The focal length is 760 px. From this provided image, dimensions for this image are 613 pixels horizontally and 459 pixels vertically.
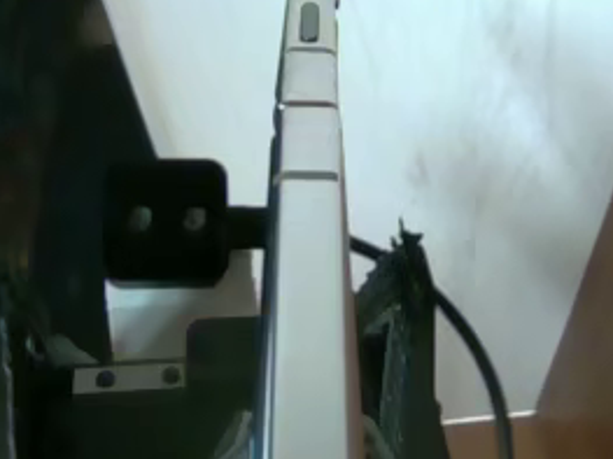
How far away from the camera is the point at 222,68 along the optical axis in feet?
1.731

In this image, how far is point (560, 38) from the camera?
1.682 ft

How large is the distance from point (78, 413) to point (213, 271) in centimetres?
6.4

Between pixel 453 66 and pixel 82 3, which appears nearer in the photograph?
pixel 82 3

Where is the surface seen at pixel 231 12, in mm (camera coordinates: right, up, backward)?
(-49, 143, -490)

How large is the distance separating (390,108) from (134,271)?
34.5 cm

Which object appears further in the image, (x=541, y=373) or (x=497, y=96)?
(x=541, y=373)

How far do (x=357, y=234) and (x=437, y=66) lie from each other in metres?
0.205

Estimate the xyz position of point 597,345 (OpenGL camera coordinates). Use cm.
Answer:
(28.1, -11.2, -73.4)

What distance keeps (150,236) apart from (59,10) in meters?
0.297

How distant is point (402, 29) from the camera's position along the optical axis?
0.503m

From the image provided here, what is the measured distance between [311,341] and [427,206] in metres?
0.589

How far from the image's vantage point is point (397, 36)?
507mm

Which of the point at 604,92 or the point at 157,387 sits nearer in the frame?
the point at 157,387

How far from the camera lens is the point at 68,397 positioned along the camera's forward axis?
22.5 cm

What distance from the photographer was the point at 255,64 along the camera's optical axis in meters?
0.525

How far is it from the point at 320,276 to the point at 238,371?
0.154 m

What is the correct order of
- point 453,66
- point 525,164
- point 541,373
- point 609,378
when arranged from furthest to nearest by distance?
point 541,373 → point 609,378 → point 525,164 → point 453,66

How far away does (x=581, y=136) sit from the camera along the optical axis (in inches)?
23.33

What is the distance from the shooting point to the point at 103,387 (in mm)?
229

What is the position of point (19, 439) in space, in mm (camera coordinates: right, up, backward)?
(-66, -48, -178)

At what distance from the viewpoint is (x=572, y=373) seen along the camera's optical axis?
0.830 metres

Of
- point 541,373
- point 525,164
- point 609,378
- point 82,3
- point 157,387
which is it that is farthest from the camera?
point 541,373
